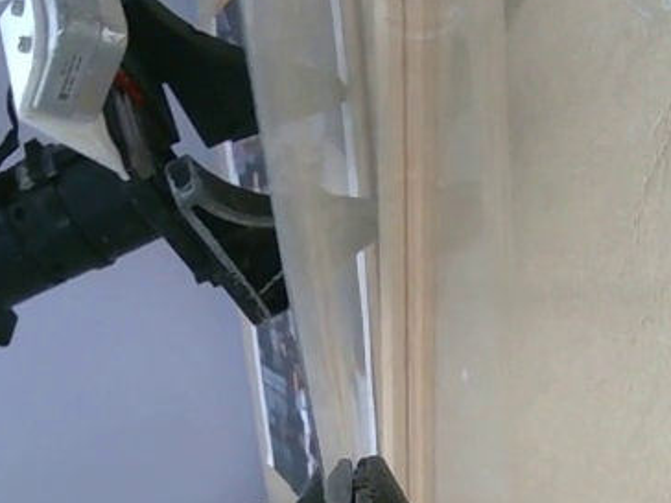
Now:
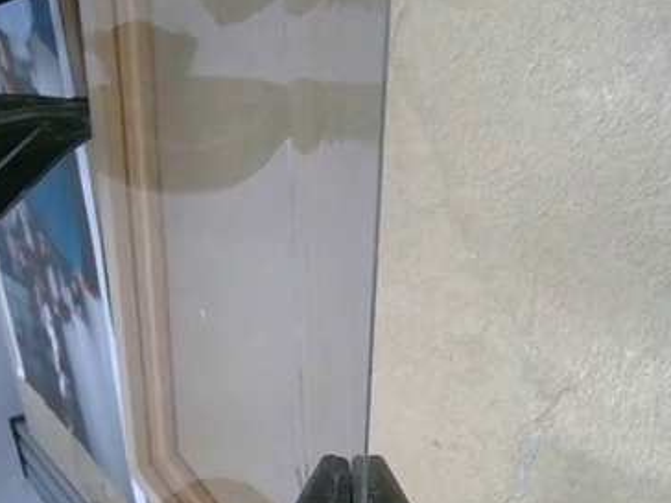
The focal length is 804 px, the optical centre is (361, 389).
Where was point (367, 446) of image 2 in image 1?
[643, 489]
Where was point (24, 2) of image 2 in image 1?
[322, 111]
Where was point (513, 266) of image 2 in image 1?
out of view
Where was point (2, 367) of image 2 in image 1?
[253, 456]
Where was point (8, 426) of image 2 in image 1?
out of view
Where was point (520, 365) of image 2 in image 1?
out of view
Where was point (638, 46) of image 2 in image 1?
out of view
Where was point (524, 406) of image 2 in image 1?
out of view
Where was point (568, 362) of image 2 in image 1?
out of view
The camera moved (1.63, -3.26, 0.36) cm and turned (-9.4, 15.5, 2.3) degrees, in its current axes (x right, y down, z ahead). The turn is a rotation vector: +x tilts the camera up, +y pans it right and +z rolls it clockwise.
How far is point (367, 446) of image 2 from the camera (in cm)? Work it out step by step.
Match in image 1: (643, 489)
Lens distortion: small
With the camera's turn undone = (643, 489) rotated by (9.4, -15.5, -2.3) degrees = (414, 348)
Parallax in y = 348 - 446 = -98 px
Pixels from centre = 348 - 389 = -41 px
Depth = (focal length · move down - pixels from centre · move ahead) / parallax = (804 · (-3.26) - (-41) · 0.36) / (-98) = (-2621.04 - (-14.76)) / (-98) = -2606.28 / (-98) = 26.6 cm
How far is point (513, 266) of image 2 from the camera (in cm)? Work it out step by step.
Match in image 1: out of view, so can't triangulate
Estimated depth ≈ 19.0 cm
